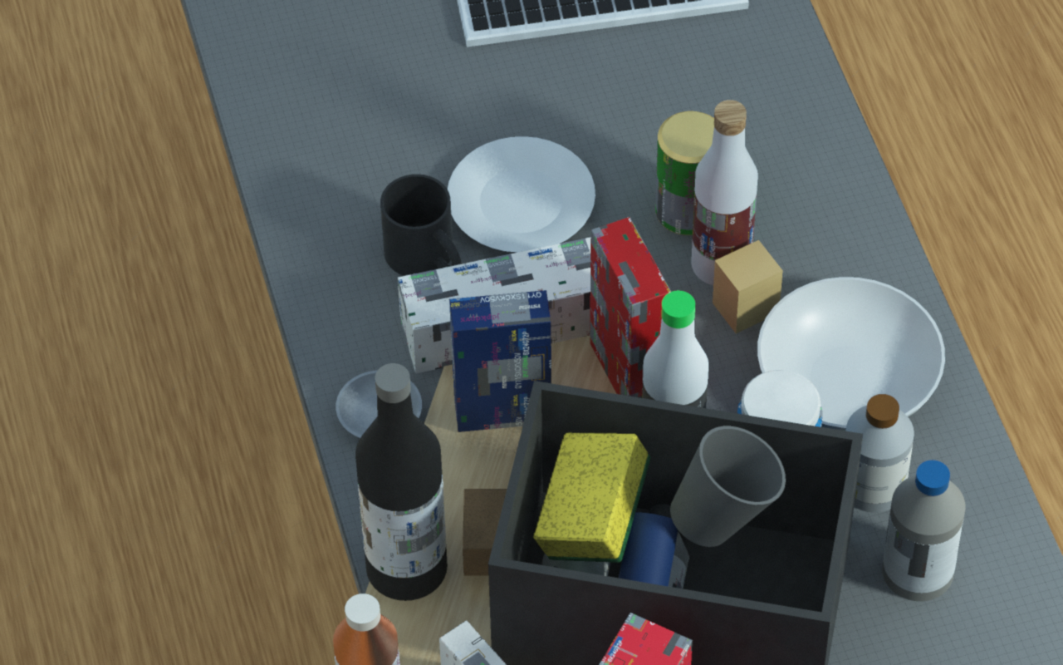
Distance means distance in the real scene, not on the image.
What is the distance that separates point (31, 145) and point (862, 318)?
57.11 inches

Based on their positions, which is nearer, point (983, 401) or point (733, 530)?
point (733, 530)

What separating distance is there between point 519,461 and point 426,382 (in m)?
0.288

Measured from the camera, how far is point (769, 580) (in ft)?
9.958

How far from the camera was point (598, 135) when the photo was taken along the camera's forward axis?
132.37 inches

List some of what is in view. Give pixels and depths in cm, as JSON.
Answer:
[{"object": "bottle", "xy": [881, 451], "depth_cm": 301.2}, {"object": "mug", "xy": [417, 225], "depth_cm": 329.0}]

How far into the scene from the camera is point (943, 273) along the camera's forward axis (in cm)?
411.5

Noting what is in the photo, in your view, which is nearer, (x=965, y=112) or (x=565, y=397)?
(x=565, y=397)

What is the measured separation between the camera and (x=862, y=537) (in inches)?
120.84

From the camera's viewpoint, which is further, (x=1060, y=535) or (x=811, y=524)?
(x=1060, y=535)

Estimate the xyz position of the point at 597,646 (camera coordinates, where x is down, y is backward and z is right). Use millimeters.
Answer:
(280, -2924, 59)

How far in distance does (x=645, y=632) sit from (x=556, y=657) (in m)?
0.166

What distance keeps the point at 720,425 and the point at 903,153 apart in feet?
4.450

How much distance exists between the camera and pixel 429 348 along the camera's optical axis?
315.9cm

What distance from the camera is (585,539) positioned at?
9.492 feet

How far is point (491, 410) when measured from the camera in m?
3.117

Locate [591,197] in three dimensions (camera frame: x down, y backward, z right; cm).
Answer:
(-13.6, -329.5, 6.1)

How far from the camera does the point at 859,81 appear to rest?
169.50 inches
